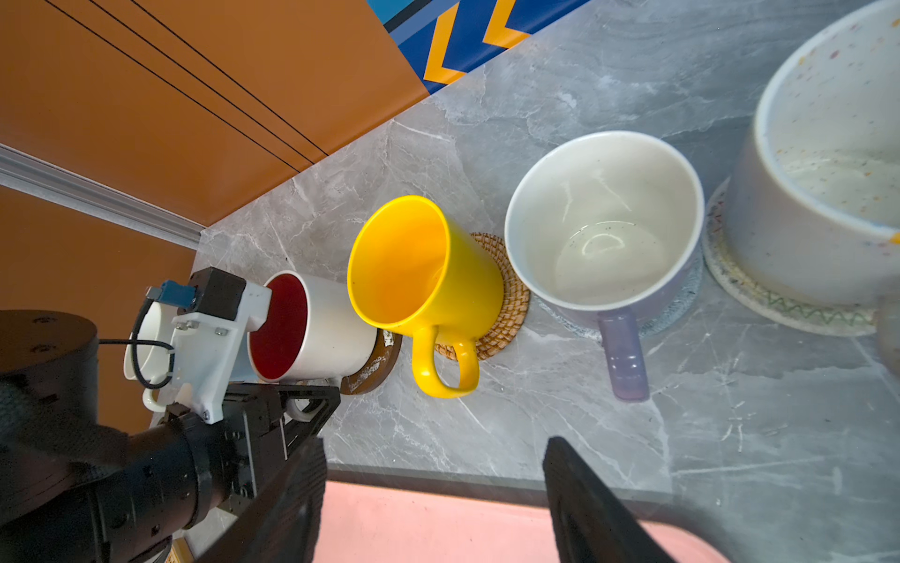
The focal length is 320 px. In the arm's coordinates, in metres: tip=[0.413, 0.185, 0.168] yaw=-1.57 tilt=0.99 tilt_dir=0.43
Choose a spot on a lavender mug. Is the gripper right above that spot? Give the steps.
Lavender mug: pixel (604, 214)
Where the gripper would land: (558, 429)
Offset right in the picture ~ 0.056 m
Offset up in the picture ~ 0.128 m
Picture right, in the arm's axes = (cos(yaw), sin(yaw)) = (cos(-1.57), sin(-1.57)) = (0.001, -1.000)
Picture up, in the arm's axes = (-sin(yaw), cos(yaw)) = (1.000, 0.001)
Move = offset right * picture right + offset up * picture up = 0.056 * (0.001, -1.000) + 0.128 * (1.000, 0.001) = (0.128, -0.056) m
Target = tip + move = (0.413, 0.185) + (0.128, -0.056) = (0.541, 0.129) m
Distance to move = sqrt(0.128**2 + (-0.056)**2) = 0.140 m
Lined up (within 0.02 m)? 0.140 >= 0.02, so no
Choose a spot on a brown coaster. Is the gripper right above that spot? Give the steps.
Brown coaster: pixel (492, 343)
Where the gripper would land: (558, 429)
Offset right in the picture ~ -0.041 m
Offset up in the picture ~ 0.059 m
Picture right, in the arm's axes = (cos(yaw), sin(yaw)) = (cos(-1.57), sin(-1.57)) = (0.001, -1.000)
Picture up, in the arm's axes = (-sin(yaw), cos(yaw)) = (1.000, 0.001)
Move = offset right * picture right + offset up * picture up = -0.041 * (0.001, -1.000) + 0.059 * (1.000, 0.001) = (0.059, 0.041) m
Target = tip + move = (0.413, 0.185) + (0.059, 0.041) = (0.472, 0.226) m
Distance to move = sqrt(0.059**2 + 0.041**2) = 0.072 m
Lined up (within 0.02 m)? 0.072 >= 0.02, so no
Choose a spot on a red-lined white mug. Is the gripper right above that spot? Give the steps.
Red-lined white mug: pixel (314, 341)
Where the gripper would land: (558, 429)
Offset right in the picture ~ -0.153 m
Offset up in the picture ~ 0.060 m
Picture right, in the arm's axes = (cos(yaw), sin(yaw)) = (cos(-1.57), sin(-1.57)) = (0.001, -1.000)
Picture up, in the arm's axes = (-sin(yaw), cos(yaw)) = (1.000, 0.001)
Move = offset right * picture right + offset up * picture up = -0.153 * (0.001, -1.000) + 0.060 * (1.000, 0.001) = (0.060, 0.153) m
Target = tip + move = (0.413, 0.185) + (0.060, 0.153) = (0.473, 0.338) m
Distance to move = sqrt(0.060**2 + 0.153**2) = 0.164 m
Lined up (within 0.02 m)? 0.164 >= 0.02, so no
